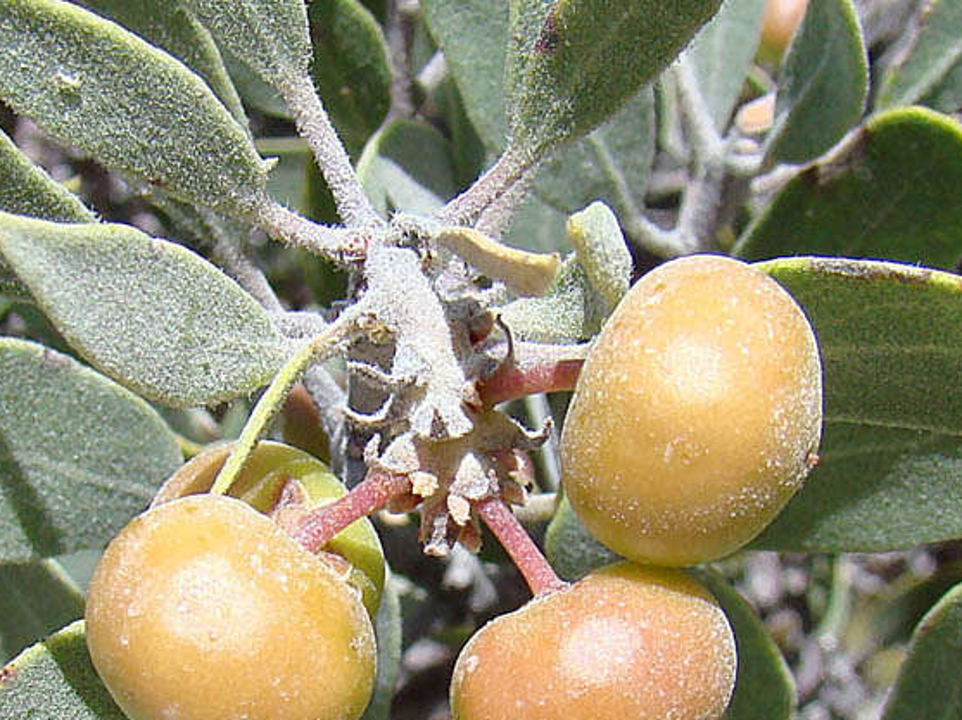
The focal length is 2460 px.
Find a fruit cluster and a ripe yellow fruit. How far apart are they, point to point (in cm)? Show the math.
Fruit cluster: pixel (543, 667), depth ≈ 9.3 cm
Ripe yellow fruit: pixel (691, 415), depth ≈ 8.9 cm
Offset in the image plane ≈ 1.1 cm
Depth offset = 9.3 − 8.9 = 0.4 cm
Distance = √(offset in the image plane² + depth offset²) = √(1.1² + 0.4²) = 1.2 cm
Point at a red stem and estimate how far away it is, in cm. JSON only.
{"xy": [348, 510], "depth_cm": 9.9}
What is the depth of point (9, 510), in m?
0.12
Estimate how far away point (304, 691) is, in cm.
9.0
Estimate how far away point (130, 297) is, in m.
0.10
